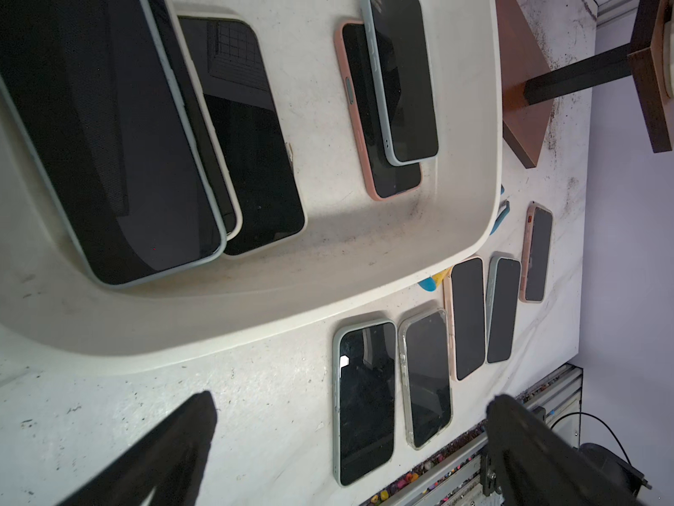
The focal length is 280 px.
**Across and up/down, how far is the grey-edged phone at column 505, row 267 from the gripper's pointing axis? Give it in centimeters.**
Right 23.2 cm, then down 13.2 cm.

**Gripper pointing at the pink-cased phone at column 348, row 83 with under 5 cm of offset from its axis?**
No.

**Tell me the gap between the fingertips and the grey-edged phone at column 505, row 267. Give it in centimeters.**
41.1 cm.

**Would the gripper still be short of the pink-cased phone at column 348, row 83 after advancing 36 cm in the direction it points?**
No.

